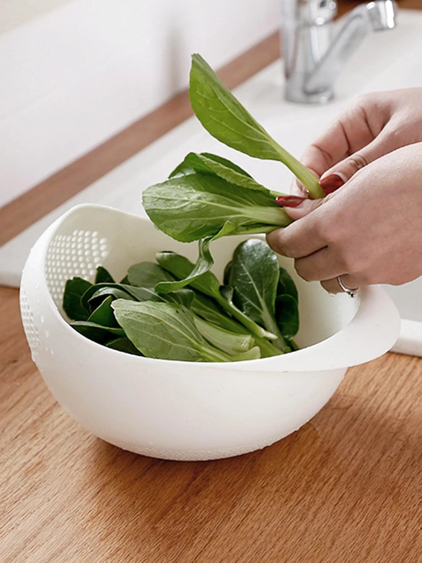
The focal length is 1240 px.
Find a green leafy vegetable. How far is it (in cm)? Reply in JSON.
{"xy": [210, 208], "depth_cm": 85.0}
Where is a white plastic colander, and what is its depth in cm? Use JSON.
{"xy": [186, 387], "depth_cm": 77.9}
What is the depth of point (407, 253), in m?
0.837
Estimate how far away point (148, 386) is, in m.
0.780
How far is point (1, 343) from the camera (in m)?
1.004
